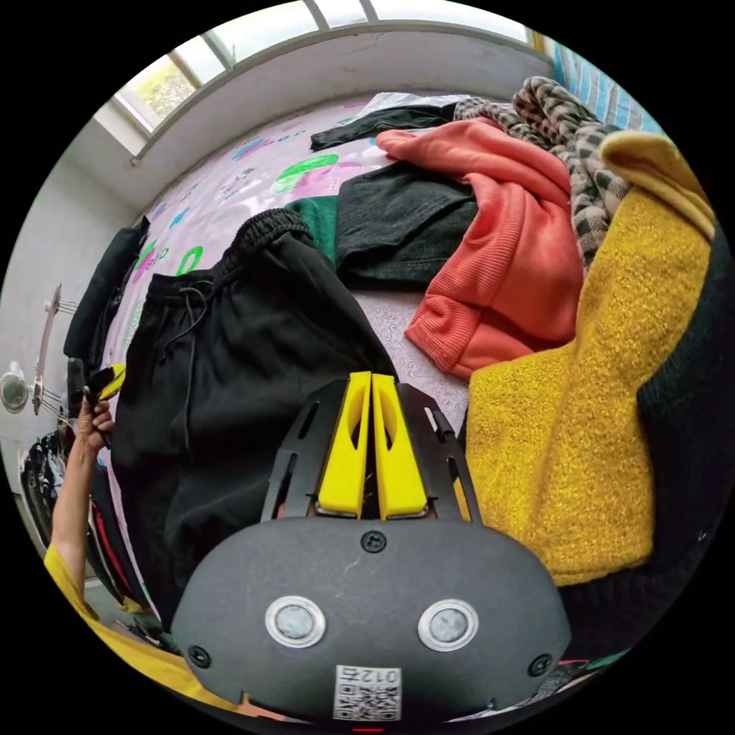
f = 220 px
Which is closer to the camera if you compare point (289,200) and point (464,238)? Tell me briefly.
Going with point (464,238).
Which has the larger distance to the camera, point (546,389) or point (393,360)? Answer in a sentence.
Point (393,360) is deeper.
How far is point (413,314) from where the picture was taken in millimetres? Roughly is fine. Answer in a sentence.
I'd estimate 196 mm.
